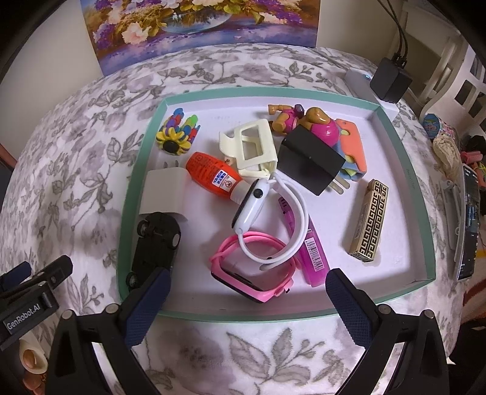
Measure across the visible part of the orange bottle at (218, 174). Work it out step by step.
Physical size ≈ 2.7 cm
Edge pixels: (209, 191), (225, 163)
Size in the image = √((225 − 209)² + (191 − 163)²) = 32 px
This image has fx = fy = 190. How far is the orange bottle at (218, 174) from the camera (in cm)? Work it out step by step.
Distance = focal length × physical size ÷ size in the image = 190 × 2.7 ÷ 32 = 16.0 cm
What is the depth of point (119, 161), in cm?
19.3
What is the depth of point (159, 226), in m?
0.131
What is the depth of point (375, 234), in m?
0.134
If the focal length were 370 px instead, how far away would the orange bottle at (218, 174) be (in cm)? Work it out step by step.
Distance = focal length × physical size ÷ size in the image = 370 × 2.7 ÷ 32 = 31.2 cm
